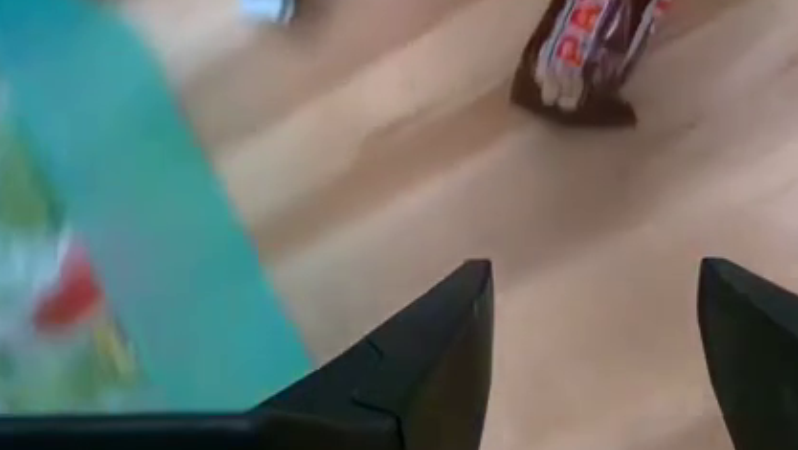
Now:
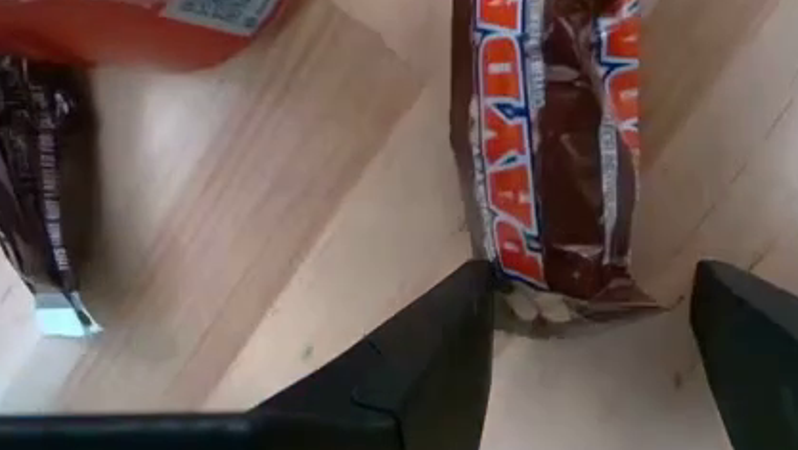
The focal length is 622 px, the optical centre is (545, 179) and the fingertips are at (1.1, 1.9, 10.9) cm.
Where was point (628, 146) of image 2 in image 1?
[650, 33]
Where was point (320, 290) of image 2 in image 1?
[427, 54]
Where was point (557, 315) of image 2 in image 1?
[570, 100]
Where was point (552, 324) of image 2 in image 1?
[562, 112]
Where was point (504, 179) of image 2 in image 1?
[584, 10]
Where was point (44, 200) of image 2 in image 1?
out of view
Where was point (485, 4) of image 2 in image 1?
out of view
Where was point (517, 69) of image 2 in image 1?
out of view
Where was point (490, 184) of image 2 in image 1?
[573, 11]
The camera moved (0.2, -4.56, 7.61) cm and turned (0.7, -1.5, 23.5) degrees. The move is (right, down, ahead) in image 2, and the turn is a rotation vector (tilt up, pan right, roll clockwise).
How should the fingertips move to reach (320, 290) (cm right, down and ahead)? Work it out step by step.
Same point in image 1: (427, 54)
Lens distortion: small
Corrected for the turn = (427, 54) rotated by (-0.7, 1.5, -23.5) degrees = (405, 116)
Parallax in y = 116 - 290 = -174 px
Pixels from centre = 116 - 179 = -63 px
Depth = (focal length * move down - pixels from centre * move ahead) / parallax = (622 * (-4.56) - (-63) * 7.61) / (-174) = (-2836.32 - (-479.43)) / (-174) = -2356.89 / (-174) = 13.5 cm
Right of the camera = (x - centre x) * depth / focal length = (320 - 545) * 13.5 / 622 = -4.9 cm
Down from the camera = (y - centre y) * depth / focal length = (290 - 179) * 13.5 / 622 = 2.4 cm
Offset = (right, down, depth) - fingertips = (-4.9, 2.4, 13.5) - (1.1, 1.9, 10.9) = (-6.0, 0.5, 2.6) cm
Would the fingertips close on that exact spot? no
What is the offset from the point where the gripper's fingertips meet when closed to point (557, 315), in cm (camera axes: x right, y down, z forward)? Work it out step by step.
Same point in image 1: (570, 100)
Lens distortion: small
Corrected for the turn = (570, 100) rotated by (-0.7, 1.5, -23.5) degrees = (554, 101)
Parallax in y = 101 - 315 = -214 px
Pixels from centre = 101 - 179 = -78 px
Depth = (focal length * move down - pixels from centre * move ahead) / parallax = (622 * (-4.56) - (-78) * 7.61) / (-214) = (-2836.32 - (-593.58)) / (-214) = -2242.74 / (-214) = 10.5 cm
Right of the camera = (x - centre x) * depth / focal length = (557 - 545) * 10.5 / 622 = 0.2 cm
Down from the camera = (y - centre y) * depth / focal length = (315 - 179) * 10.5 / 622 = 2.3 cm
Offset = (right, down, depth) - fingertips = (0.2, 2.3, 10.5) - (1.1, 1.9, 10.9) = (-0.9, 0.4, -0.4) cm
Would the fingertips close on that exact spot? yes
